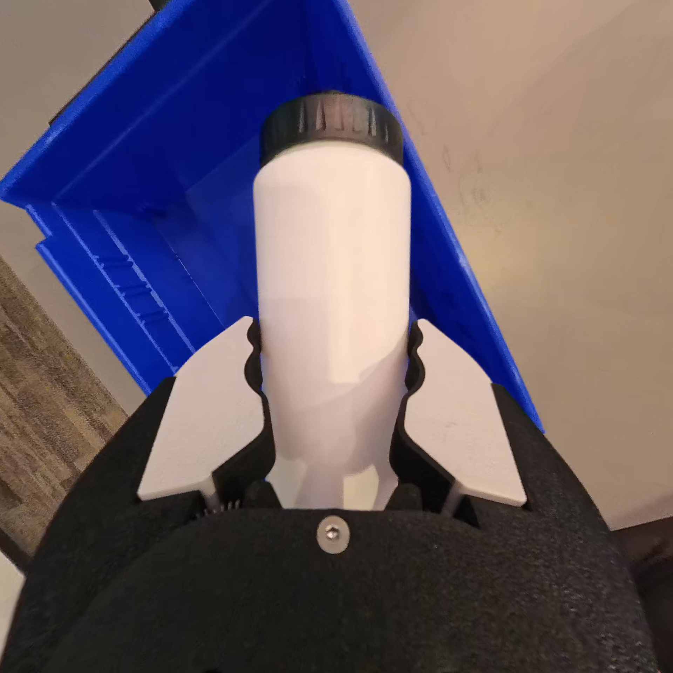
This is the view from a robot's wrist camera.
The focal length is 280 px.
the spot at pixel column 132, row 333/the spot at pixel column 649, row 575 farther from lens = The spot at pixel column 649, row 575
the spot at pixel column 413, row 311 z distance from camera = 25.3 centimetres
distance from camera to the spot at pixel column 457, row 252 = 14.2 centimetres
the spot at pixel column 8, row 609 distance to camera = 149.8 centimetres
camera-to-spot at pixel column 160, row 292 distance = 23.0 centimetres
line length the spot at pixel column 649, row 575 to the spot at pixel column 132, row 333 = 60.0 centimetres
